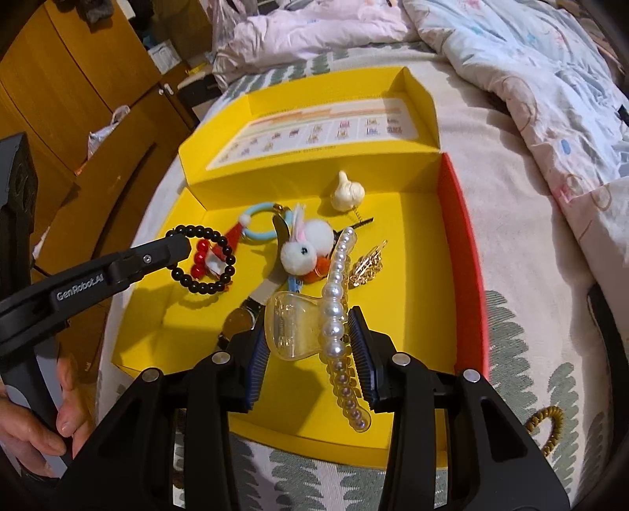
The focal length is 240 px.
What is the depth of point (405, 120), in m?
0.26
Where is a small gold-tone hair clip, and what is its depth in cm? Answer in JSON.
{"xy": [367, 265], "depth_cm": 20.4}
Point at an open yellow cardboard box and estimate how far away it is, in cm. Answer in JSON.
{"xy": [196, 346], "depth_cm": 21.9}
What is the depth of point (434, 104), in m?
0.17
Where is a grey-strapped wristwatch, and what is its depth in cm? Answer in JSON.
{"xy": [239, 320], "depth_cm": 20.8}
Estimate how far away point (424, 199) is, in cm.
23.3
